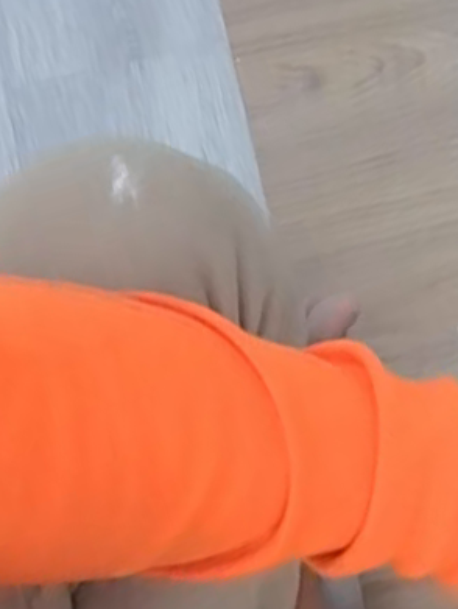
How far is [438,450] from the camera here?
0.300 m

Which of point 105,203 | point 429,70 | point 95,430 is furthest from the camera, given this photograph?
point 429,70

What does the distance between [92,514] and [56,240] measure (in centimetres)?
9.8

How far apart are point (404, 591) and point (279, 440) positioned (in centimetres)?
28.4

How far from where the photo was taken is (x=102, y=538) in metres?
0.297

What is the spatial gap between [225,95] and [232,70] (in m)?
0.018

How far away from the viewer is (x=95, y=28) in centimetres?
60.9

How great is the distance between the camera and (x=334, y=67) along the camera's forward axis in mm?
571

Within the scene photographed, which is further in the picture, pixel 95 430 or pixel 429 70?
pixel 429 70

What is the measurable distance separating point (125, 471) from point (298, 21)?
0.387 m

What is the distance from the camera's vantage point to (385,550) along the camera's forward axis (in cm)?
31.0

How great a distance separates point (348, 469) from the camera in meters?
0.295

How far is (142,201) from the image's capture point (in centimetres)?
34.4

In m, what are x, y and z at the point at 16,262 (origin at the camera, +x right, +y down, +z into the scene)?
(-0.077, -0.016, 0.330)

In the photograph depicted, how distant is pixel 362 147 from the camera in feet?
1.856

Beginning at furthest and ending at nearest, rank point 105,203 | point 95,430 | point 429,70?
point 429,70, point 105,203, point 95,430

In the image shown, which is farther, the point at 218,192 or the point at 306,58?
the point at 306,58

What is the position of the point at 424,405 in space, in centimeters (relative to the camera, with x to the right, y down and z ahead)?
(7.0, 3.6, 31.7)

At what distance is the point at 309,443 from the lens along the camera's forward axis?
297 millimetres

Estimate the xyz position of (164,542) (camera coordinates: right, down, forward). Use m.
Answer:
(-0.021, 0.078, 0.303)

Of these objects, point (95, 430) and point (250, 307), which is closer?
point (95, 430)

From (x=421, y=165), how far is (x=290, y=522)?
1.065 feet

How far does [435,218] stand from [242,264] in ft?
0.788
